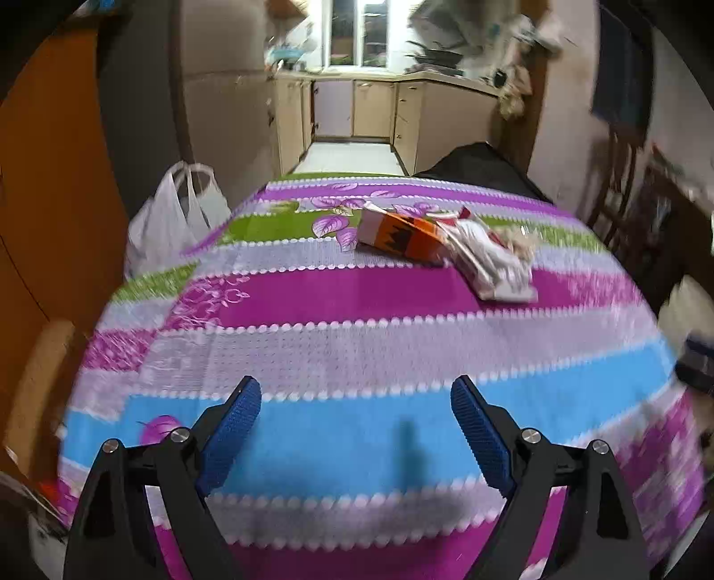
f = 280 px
If you measured straight from the spot at x=314, y=468 to the spot at x=370, y=515 with a ruler, what would you get? Answer: My estimate is 1.6 inches.
If I'm looking through this camera, how far away is the spot at x=370, y=515? Answer: Somewhere near 4.5 inches.
dist the spot at x=372, y=85 to the spot at x=132, y=330? Answer: ~120.8 inches
What's the distance to the spot at x=213, y=307 from the camera position? Answer: Close to 8.3 inches.
Quick one: depth of the spot at x=132, y=330? Answer: That's 10.4 inches.
